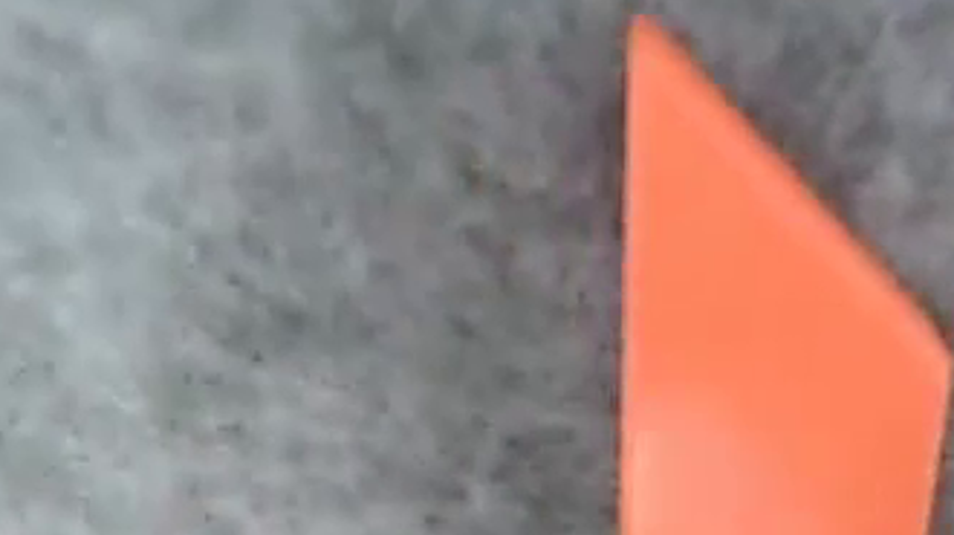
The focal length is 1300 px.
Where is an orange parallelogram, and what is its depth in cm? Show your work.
Position in the image: (787, 380)
Edges: (621, 406), (945, 412)
Size in the image = √((945 − 621)² + (412 − 406)²) = 324 px
Actual size ≈ 2.7 cm
Distance = focal length × actual size ÷ size in the image = 1300 × 2.7 ÷ 324 = 10.8 cm
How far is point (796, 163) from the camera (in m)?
0.103
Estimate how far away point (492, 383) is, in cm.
11.4
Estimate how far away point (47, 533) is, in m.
0.124
